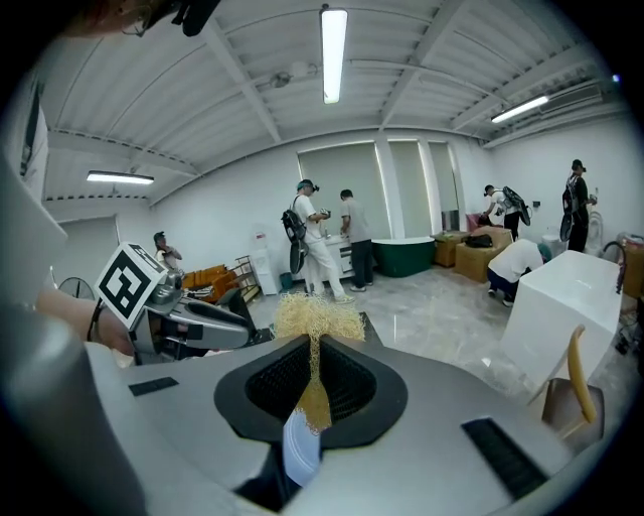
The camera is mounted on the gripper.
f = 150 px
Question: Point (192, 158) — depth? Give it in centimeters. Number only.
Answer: 196.1

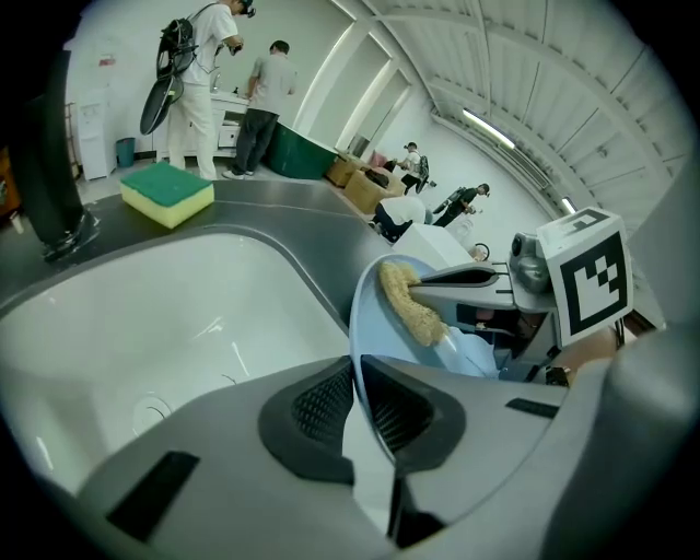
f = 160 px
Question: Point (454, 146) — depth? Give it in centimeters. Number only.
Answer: 309.0

